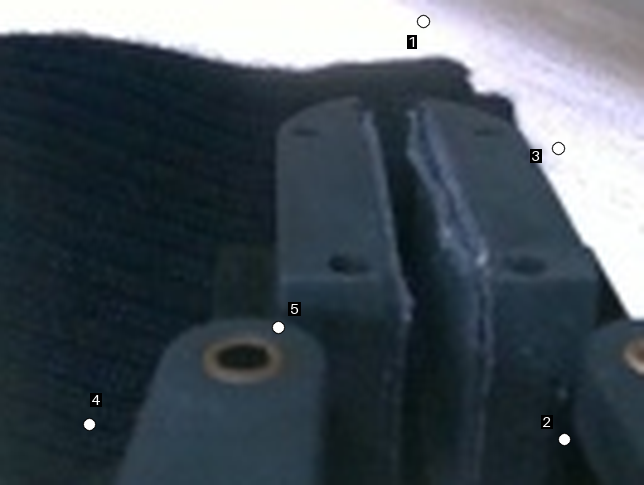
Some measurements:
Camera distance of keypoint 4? 4.0 in
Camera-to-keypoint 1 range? 5.4 in
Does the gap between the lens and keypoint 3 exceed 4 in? Yep
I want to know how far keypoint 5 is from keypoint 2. 0.8 in
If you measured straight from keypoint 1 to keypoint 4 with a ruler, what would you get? 2.7 in
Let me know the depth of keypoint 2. 2.9 in
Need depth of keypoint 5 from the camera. 2.8 in
